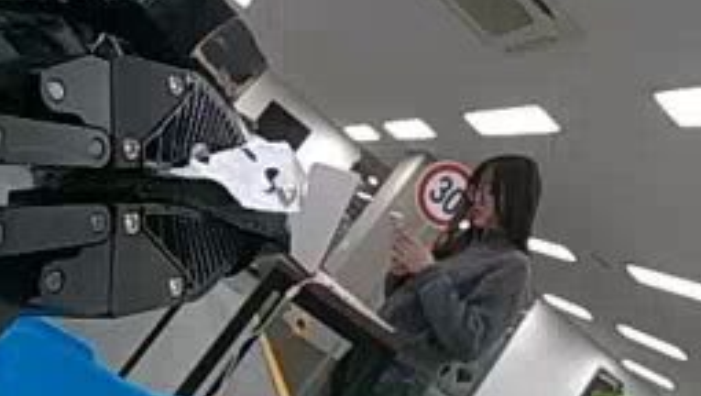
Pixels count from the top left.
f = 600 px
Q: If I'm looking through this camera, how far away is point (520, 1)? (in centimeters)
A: 314.6
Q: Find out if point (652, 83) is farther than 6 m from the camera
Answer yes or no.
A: No
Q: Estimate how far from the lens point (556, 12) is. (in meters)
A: 2.994
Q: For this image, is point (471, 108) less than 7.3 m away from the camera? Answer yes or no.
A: Yes
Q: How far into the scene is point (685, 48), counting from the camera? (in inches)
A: 98.7
